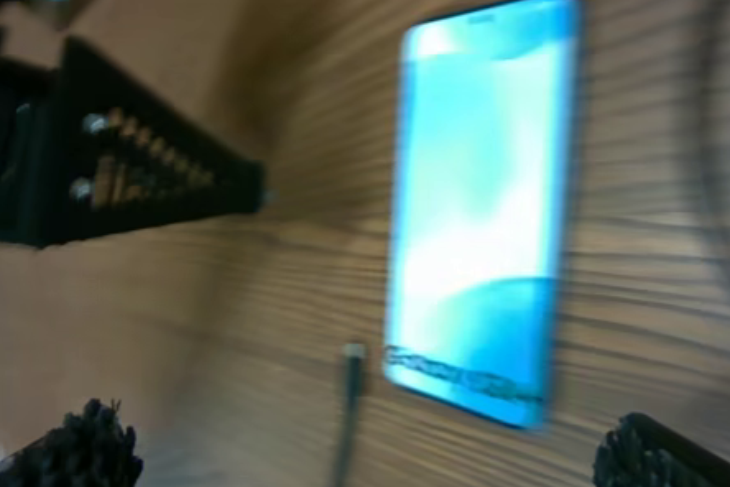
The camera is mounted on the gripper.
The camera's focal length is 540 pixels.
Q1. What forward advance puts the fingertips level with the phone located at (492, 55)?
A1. The phone located at (492, 55) is 14.1 centimetres ahead.

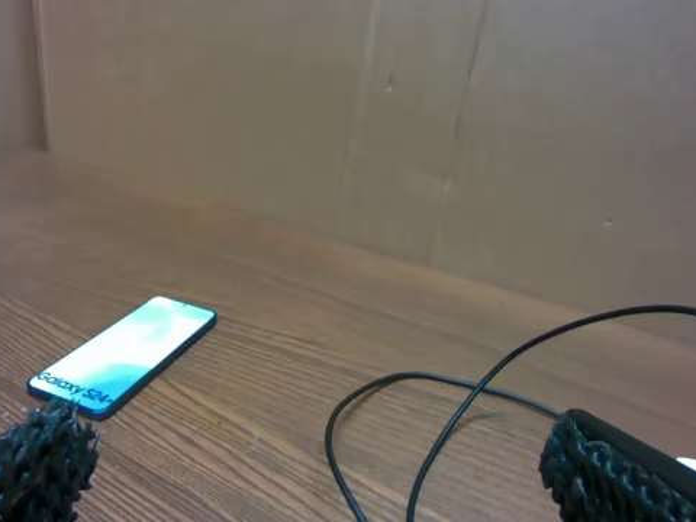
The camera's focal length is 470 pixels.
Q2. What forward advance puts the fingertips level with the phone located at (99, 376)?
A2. The phone located at (99, 376) is 22.7 centimetres ahead.

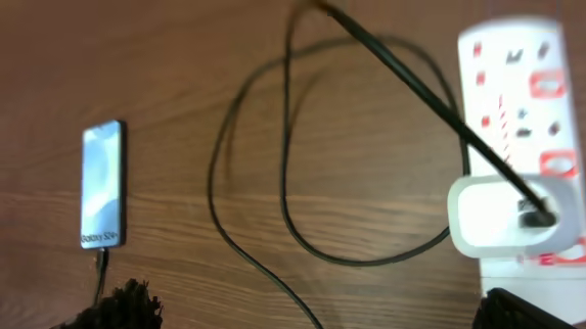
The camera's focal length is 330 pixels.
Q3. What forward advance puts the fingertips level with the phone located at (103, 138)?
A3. The phone located at (103, 138) is 33.5 centimetres ahead.

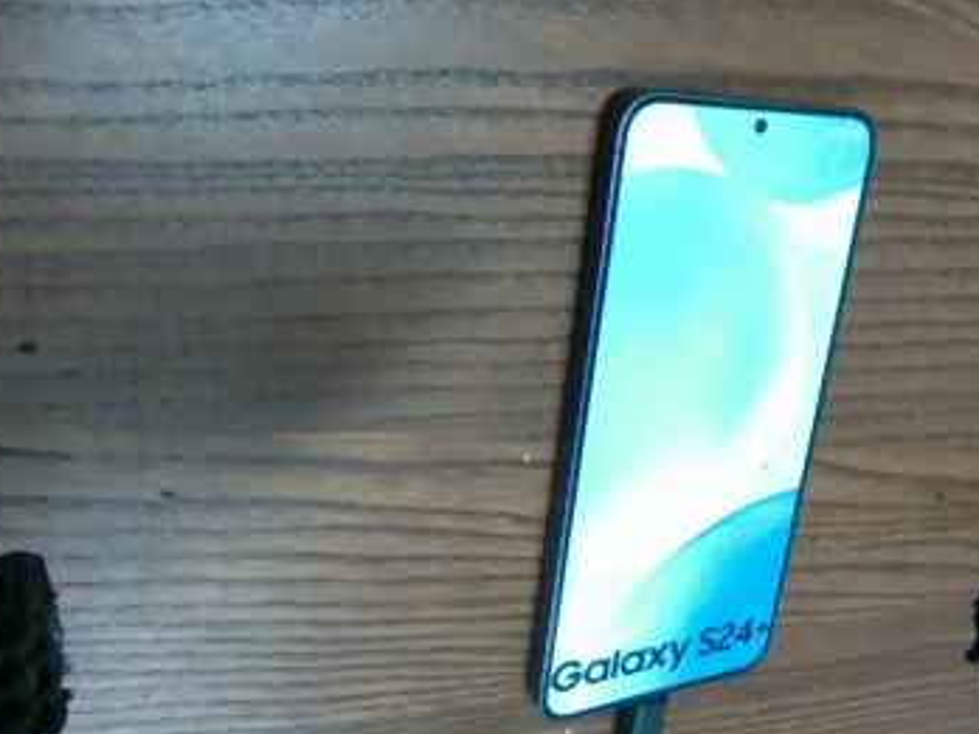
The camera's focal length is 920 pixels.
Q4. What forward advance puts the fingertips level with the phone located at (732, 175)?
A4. The phone located at (732, 175) is 12.4 centimetres ahead.

